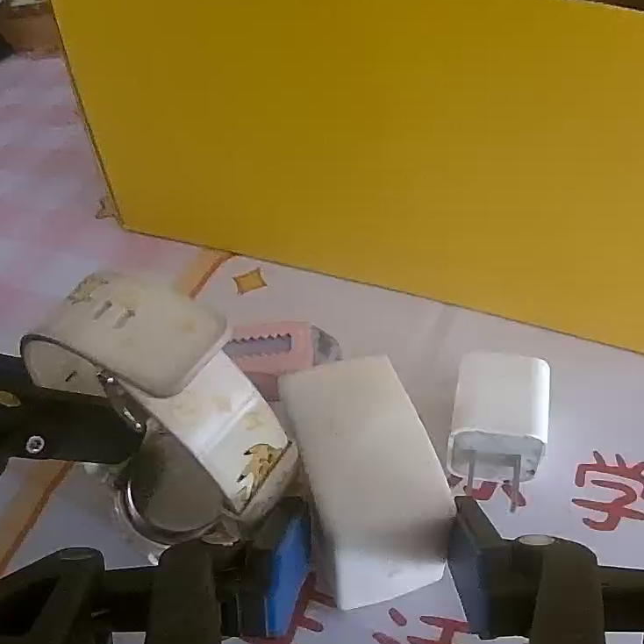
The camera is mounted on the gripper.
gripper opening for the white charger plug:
26 millimetres.
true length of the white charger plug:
37 millimetres.
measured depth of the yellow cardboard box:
183 millimetres.
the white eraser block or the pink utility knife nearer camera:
The white eraser block.
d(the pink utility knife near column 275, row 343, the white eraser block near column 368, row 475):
90 millimetres.
